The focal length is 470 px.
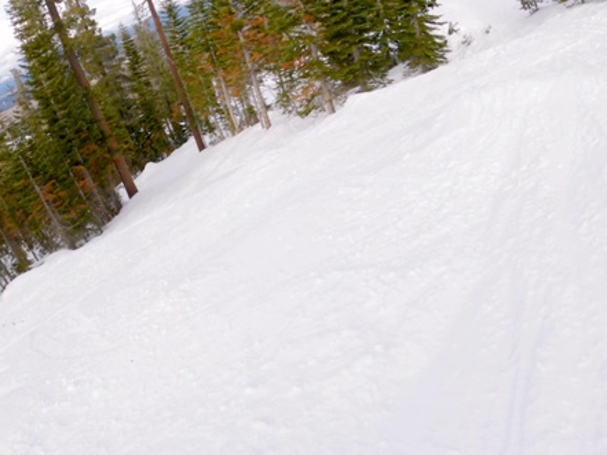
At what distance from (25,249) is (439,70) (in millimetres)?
42201

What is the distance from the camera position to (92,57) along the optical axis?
36286 millimetres

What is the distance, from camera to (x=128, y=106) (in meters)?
44.6

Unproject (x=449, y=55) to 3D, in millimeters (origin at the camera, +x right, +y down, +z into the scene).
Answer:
(7988, -9475, 26407)

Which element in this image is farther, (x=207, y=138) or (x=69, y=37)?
(x=207, y=138)

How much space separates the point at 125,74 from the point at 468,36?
3142cm

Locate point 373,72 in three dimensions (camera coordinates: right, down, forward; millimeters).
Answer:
(3276, -7334, 22424)

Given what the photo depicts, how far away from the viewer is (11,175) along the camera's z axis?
24568 mm

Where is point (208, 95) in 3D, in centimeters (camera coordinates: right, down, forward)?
(-821, -1138, 4020)

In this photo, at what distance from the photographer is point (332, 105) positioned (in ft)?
71.1

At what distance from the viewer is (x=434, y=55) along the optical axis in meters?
22.6

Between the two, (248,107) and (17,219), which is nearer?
(17,219)

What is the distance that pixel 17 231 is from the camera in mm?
33845

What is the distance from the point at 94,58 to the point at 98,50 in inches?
55.6

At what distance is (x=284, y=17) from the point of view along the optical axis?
65.1 feet

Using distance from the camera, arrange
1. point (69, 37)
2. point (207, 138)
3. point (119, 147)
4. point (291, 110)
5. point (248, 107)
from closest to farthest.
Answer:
1. point (69, 37)
2. point (119, 147)
3. point (291, 110)
4. point (248, 107)
5. point (207, 138)

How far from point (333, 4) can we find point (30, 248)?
29.9 m

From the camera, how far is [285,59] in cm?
2119

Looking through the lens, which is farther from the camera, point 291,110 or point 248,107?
point 248,107

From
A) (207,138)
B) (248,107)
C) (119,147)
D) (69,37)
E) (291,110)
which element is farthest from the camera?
(207,138)

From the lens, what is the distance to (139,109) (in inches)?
1821

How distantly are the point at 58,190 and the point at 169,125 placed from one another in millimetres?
33101

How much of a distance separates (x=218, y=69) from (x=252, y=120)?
12.4m
